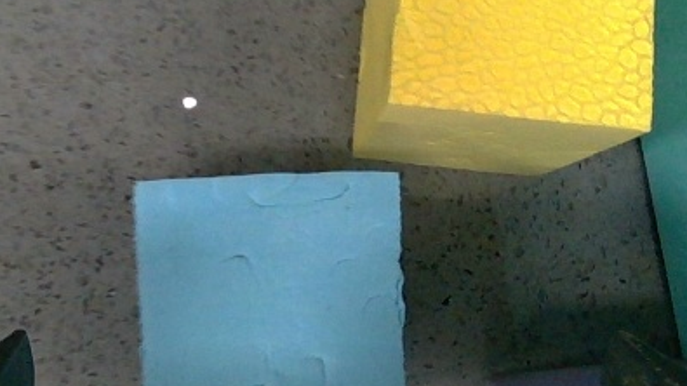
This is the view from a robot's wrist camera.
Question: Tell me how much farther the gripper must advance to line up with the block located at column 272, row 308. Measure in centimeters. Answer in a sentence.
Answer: For the fingertips to be even with the block located at column 272, row 308, the arm must advance 4.3 cm.

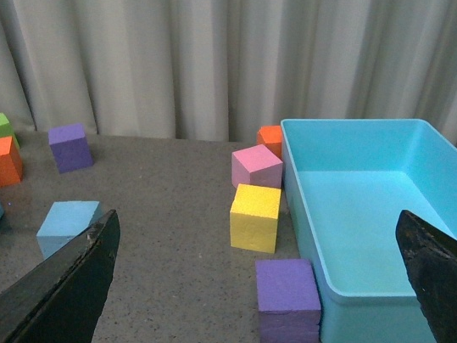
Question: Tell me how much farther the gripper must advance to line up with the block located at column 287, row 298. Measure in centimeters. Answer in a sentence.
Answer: For the fingertips to be even with the block located at column 287, row 298, the arm must advance 12.8 cm.

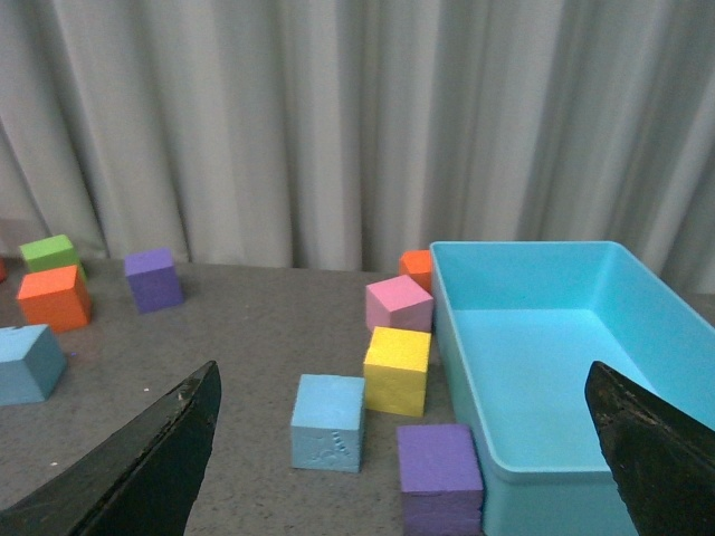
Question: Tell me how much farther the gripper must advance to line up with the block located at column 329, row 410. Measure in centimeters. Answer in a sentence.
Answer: For the fingertips to be even with the block located at column 329, row 410, the arm must advance 19.9 cm.

